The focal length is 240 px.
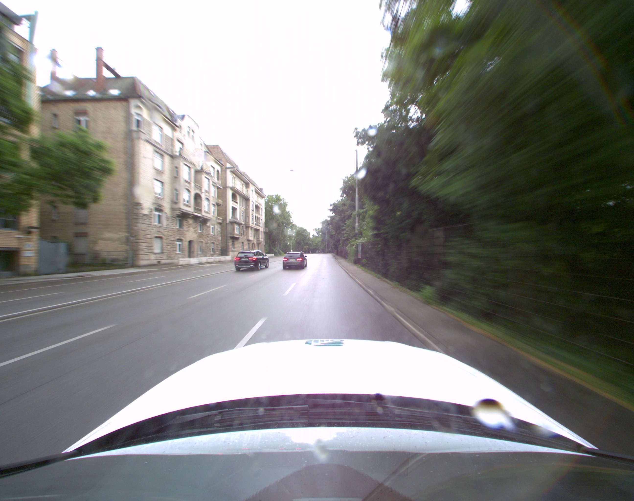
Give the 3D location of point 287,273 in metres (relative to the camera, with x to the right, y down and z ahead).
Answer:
(-2.29, 1.60, 15.91)

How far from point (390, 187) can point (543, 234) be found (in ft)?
19.8

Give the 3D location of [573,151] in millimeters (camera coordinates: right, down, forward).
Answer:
(2001, -765, 1882)

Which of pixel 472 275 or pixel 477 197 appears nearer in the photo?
pixel 477 197

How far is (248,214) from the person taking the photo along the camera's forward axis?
191 feet

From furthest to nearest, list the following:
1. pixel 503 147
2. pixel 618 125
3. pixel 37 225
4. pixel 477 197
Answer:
pixel 37 225 → pixel 477 197 → pixel 503 147 → pixel 618 125

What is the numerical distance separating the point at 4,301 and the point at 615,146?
565 inches

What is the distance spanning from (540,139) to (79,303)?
35.1 feet

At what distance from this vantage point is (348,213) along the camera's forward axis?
37.4 metres

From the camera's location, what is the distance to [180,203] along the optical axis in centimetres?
3086

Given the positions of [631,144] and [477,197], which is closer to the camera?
[631,144]

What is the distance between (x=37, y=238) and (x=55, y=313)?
899 inches

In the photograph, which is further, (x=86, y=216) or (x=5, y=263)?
(x=86, y=216)

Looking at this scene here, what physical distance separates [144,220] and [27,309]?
23114 millimetres

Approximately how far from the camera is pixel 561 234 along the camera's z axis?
8.26ft

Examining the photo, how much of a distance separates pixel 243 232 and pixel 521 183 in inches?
2284

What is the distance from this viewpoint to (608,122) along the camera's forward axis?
70.8 inches

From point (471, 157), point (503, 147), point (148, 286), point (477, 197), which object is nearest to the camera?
point (503, 147)

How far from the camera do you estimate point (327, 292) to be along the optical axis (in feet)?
28.6

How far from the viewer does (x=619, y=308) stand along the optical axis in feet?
10.9

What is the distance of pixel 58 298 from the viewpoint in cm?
831

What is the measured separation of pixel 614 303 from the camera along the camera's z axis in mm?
3498

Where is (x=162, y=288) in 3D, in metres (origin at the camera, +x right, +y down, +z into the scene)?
(-6.63, 1.63, 9.87)
